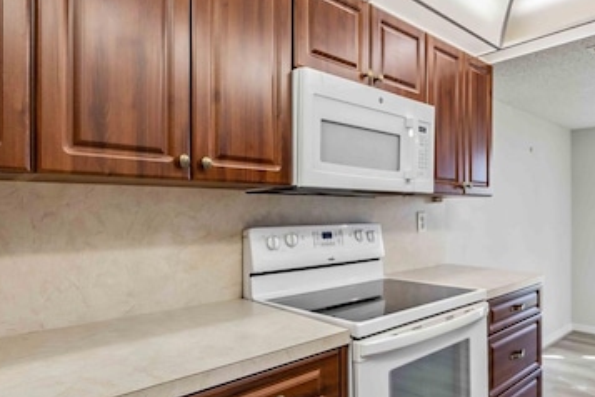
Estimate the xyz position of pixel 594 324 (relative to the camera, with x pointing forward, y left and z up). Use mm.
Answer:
(4133, -3118, -1319)

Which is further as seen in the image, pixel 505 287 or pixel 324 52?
pixel 505 287

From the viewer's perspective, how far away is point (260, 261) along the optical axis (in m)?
1.77

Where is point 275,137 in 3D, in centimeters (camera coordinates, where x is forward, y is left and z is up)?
(151, 6, 21)

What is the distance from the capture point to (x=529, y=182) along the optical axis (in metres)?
3.68

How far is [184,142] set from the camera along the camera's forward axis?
133 cm

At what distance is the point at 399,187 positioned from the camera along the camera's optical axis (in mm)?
1817

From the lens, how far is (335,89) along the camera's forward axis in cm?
160

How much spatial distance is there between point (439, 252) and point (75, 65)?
225cm

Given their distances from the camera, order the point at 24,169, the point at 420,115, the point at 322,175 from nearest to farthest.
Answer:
the point at 24,169, the point at 322,175, the point at 420,115

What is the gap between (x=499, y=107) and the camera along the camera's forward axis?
11.1 ft

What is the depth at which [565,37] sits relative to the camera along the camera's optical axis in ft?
6.94

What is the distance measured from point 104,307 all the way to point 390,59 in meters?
1.48

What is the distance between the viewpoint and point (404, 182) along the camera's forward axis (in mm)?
1832

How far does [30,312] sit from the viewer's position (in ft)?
4.49

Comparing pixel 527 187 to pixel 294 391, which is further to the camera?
pixel 527 187

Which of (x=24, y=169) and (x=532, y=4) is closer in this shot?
(x=24, y=169)

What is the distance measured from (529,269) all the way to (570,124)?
1592 millimetres

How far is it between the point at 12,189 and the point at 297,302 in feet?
3.27

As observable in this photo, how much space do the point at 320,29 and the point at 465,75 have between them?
1.05m

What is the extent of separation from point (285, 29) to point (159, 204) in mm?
768

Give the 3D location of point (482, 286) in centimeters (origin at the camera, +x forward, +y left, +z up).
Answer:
(195, -89, -42)

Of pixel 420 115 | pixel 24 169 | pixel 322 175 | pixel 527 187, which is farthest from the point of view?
pixel 527 187
